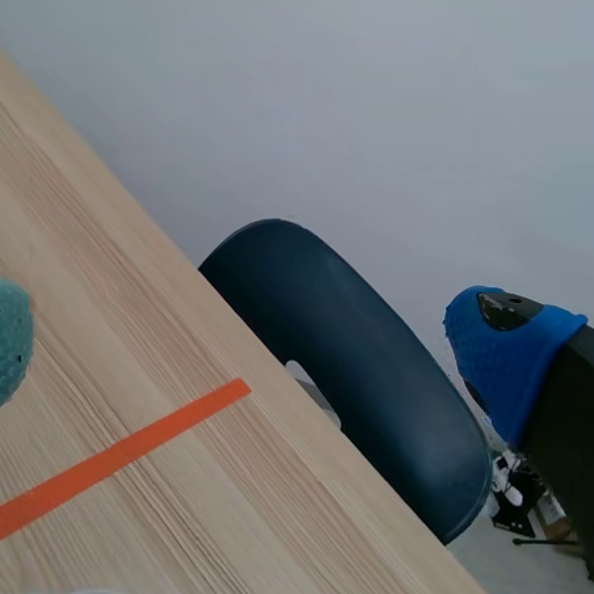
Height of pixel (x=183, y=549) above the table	0.0cm
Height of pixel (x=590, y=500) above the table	32.7cm
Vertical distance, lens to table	36.8cm
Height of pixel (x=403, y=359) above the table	5.7cm
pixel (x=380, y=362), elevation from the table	4.0cm
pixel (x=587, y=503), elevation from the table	32.6cm
